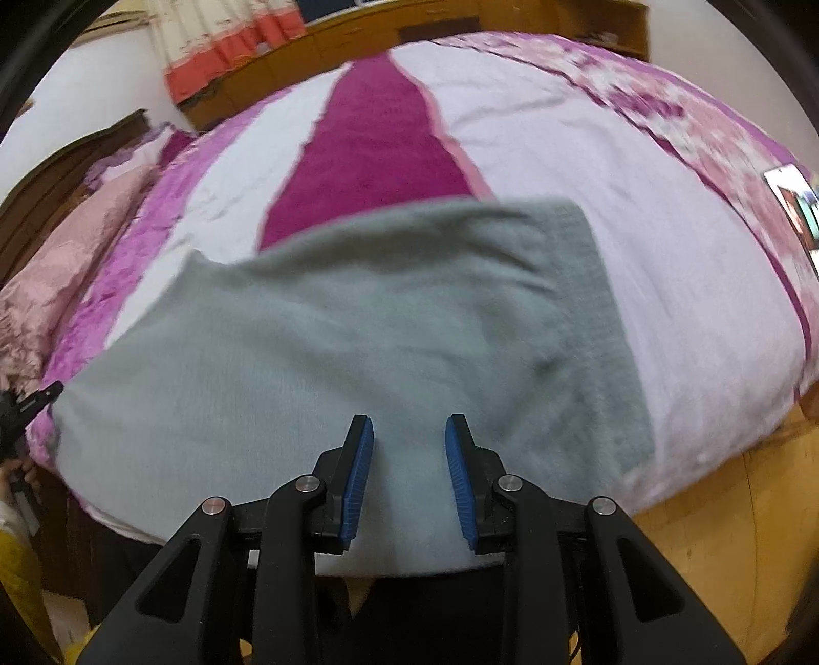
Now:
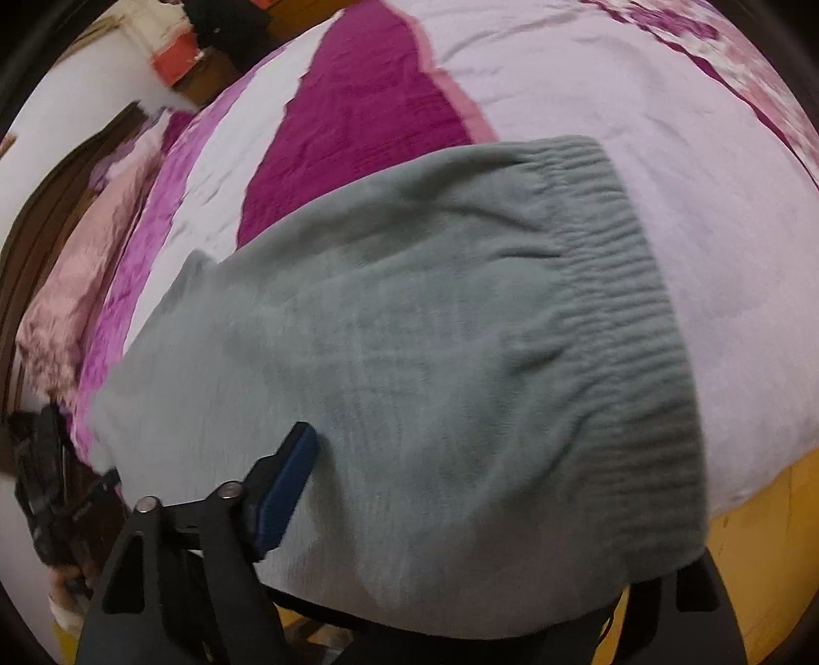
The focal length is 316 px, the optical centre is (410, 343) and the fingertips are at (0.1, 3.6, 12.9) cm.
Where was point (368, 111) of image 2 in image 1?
[387, 162]
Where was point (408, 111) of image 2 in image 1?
[422, 167]
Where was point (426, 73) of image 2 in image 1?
[437, 137]
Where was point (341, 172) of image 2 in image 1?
[363, 208]
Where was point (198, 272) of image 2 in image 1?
[211, 274]
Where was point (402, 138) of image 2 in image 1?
[418, 188]
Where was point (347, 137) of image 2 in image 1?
[368, 181]
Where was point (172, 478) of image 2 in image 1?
[162, 467]
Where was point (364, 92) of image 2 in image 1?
[380, 145]
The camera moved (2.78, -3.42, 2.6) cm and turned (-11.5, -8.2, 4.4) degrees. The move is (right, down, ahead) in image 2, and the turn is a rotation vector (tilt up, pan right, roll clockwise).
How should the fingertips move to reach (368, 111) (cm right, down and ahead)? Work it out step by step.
Same point in image 1: (387, 162)
Lens distortion: significant, but it mostly cancels in the depth
Corrected for the turn = (387, 162) rotated by (11.5, 8.2, -4.4) degrees = (414, 67)
Parallax in x = 414 - 368 = 46 px
Pixels from centre = 414 - 410 = 4 px
Depth = (focal length * move right - pixels from centre * move ahead) / parallax = (316 * 2.78 - 4 * 2.6) / 46 = (878.48 - 10.4) / 46 = 868.08 / 46 = 18.9 cm
Right of the camera ~ -3.1 cm
Down from the camera ~ -17.4 cm
From the fingertips = (right, down, depth) - fingertips = (-3.1, -17.4, 18.9) - (0.1, 3.6, 12.9) = (-3.2, -21.0, 6.0) cm
Is that point where the fingertips would close? no
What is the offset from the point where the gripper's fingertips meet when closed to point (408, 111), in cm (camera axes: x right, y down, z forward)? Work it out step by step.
Same point in image 1: (422, 167)
Lens distortion: significant, but it mostly cancels in the depth
Corrected for the turn = (422, 167) rotated by (11.5, 8.2, -4.4) degrees = (455, 66)
Parallax in x = 455 - 408 = 47 px
Pixels from centre = 455 - 410 = 45 px
Depth = (focal length * move right - pixels from centre * move ahead) / parallax = (316 * 2.78 - 45 * 2.6) / 47 = (878.48 - 117) / 47 = 761.48 / 47 = 16.2 cm
Right of the camera ~ -0.1 cm
Down from the camera ~ -14.8 cm
From the fingertips = (right, down, depth) - fingertips = (-0.1, -14.8, 16.2) - (0.1, 3.6, 12.9) = (-0.2, -18.4, 3.3) cm
Is that point where the fingertips would close? no
